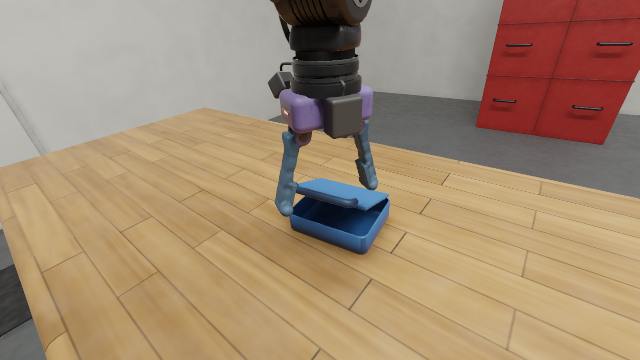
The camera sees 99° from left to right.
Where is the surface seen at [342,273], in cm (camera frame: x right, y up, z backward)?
(3.3, -13.9, -40.7)

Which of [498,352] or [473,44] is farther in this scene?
[473,44]

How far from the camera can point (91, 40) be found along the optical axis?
2.23 meters

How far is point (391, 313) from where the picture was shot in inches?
13.66

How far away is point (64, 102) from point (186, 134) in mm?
2017

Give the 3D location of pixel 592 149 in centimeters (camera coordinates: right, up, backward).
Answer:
(241.7, 27.1, -242.9)

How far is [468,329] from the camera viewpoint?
323mm

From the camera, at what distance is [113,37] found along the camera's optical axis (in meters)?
2.33

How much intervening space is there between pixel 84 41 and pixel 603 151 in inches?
174.95

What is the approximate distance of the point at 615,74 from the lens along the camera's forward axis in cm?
224.4

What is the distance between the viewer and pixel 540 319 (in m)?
0.33

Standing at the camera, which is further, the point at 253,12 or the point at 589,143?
the point at 253,12

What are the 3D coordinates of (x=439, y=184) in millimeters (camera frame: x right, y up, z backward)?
(259, -10, -593)

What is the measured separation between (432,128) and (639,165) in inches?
64.61

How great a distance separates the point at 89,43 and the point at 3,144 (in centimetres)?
97.5

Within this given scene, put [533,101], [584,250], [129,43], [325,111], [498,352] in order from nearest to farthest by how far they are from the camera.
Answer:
1. [325,111]
2. [498,352]
3. [584,250]
4. [129,43]
5. [533,101]

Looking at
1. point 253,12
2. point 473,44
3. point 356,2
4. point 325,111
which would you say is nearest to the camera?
point 356,2

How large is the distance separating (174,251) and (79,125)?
2.62 meters

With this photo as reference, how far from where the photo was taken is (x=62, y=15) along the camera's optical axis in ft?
6.77

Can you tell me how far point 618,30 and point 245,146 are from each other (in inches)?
120.00

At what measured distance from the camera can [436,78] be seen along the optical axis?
4.13m

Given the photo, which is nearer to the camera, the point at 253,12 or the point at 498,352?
the point at 498,352

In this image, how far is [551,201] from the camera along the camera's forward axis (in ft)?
1.69
